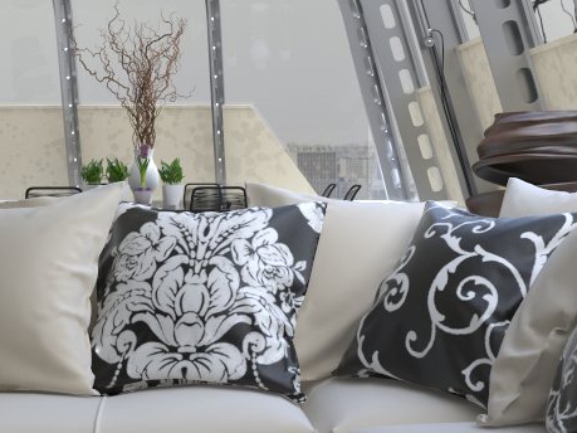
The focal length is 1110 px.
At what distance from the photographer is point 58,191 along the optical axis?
1213cm

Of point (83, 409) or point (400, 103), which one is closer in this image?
point (83, 409)

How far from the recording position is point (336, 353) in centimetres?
283

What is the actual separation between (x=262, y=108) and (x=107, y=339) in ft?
29.6

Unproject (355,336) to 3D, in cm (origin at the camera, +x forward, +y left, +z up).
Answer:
(272, -16, -29)

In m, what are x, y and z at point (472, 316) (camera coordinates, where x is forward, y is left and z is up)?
(2.46, -0.40, -0.22)

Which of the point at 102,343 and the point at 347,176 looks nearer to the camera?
the point at 102,343

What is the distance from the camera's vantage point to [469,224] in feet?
8.75

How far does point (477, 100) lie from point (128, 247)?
5468mm

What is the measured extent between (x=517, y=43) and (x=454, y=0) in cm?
140

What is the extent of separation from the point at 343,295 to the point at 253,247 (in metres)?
0.27

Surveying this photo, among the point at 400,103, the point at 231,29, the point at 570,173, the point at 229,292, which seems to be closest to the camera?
the point at 229,292

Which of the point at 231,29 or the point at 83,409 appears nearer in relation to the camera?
the point at 83,409

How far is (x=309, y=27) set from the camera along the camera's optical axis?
11264mm

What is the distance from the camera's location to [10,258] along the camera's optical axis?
267 cm

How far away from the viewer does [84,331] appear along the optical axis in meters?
2.68

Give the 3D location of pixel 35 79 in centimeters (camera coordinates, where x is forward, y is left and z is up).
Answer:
(1185, 265, 144)

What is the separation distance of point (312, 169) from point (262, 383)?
9211 mm

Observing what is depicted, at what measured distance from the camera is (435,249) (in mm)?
2634

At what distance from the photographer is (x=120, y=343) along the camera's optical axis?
2671 mm

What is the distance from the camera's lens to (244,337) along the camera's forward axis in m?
2.61

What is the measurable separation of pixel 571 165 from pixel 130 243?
238 cm

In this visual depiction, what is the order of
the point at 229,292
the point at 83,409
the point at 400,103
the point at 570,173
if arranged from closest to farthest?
the point at 83,409 < the point at 229,292 < the point at 570,173 < the point at 400,103
